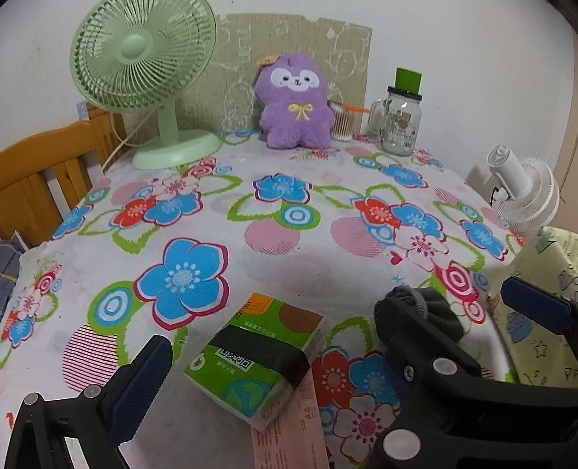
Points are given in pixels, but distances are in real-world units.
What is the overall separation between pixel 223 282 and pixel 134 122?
50.1cm

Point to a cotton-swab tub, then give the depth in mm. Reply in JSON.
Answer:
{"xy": [342, 122], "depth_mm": 479}

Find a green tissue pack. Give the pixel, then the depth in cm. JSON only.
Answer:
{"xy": [257, 361], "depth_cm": 11.6}

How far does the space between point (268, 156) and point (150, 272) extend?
0.281 meters

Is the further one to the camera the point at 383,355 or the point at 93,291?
the point at 93,291

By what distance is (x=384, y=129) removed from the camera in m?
0.456

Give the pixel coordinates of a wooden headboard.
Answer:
[26, 175]

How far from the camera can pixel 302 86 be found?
40.4 centimetres

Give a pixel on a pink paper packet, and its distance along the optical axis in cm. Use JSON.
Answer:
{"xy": [294, 452], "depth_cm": 9.4}

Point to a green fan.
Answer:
(145, 60)

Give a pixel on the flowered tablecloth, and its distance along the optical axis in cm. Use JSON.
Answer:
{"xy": [273, 233], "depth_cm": 24.5}

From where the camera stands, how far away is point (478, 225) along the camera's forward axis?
0.976 feet

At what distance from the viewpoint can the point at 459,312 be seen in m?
0.179

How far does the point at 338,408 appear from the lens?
4.81 inches

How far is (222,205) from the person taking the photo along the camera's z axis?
28.2cm

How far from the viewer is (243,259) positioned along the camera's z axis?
0.706 ft

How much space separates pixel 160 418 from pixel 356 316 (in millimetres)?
151

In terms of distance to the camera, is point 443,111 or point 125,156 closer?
point 125,156

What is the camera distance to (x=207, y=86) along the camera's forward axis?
0.459 metres

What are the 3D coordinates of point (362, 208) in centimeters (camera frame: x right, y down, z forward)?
(8.6, -3.1, 29.1)

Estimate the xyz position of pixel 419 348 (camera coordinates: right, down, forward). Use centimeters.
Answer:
(4.3, 3.5, 6.8)

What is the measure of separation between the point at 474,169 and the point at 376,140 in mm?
462

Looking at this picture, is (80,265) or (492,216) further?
(492,216)
